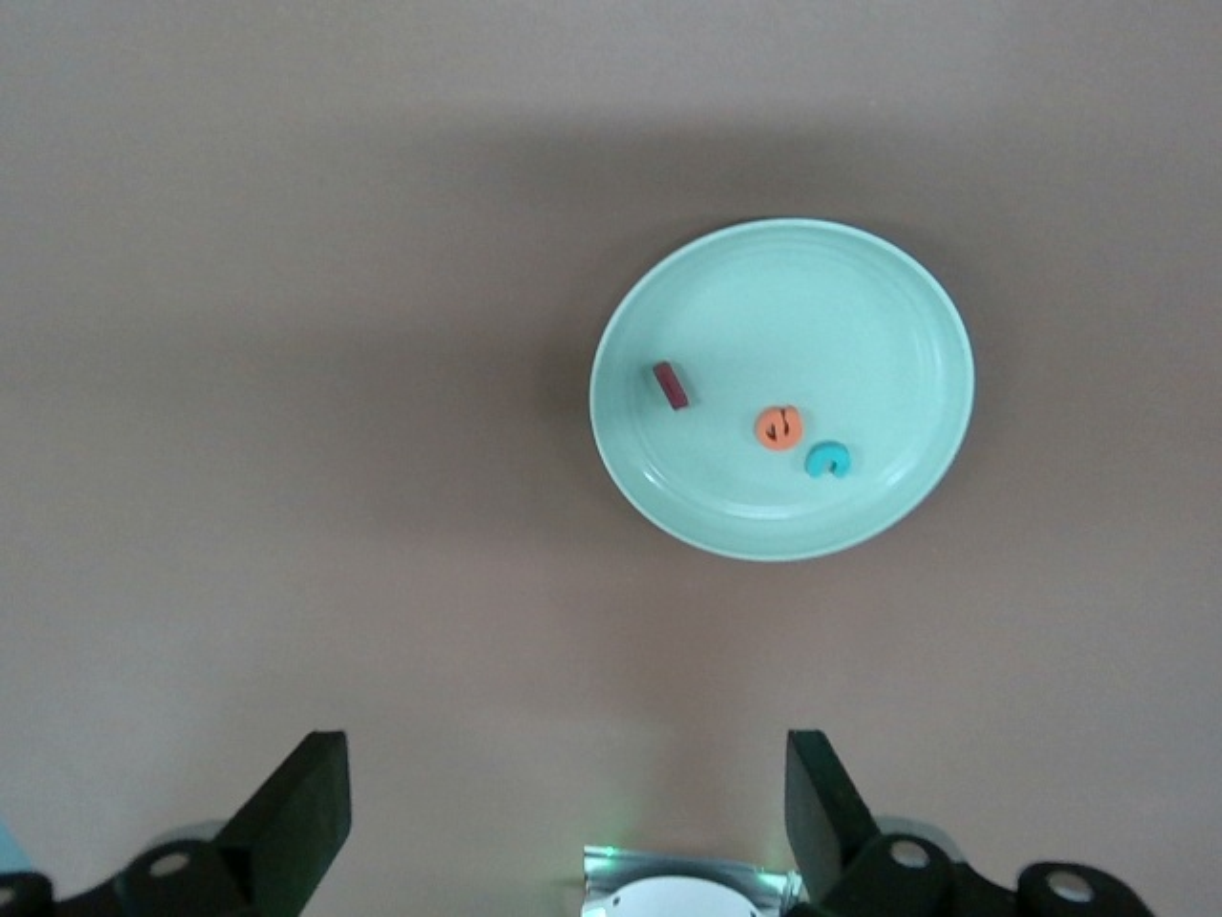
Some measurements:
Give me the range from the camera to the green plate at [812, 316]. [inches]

14.9in

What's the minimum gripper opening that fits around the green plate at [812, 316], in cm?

19.3cm

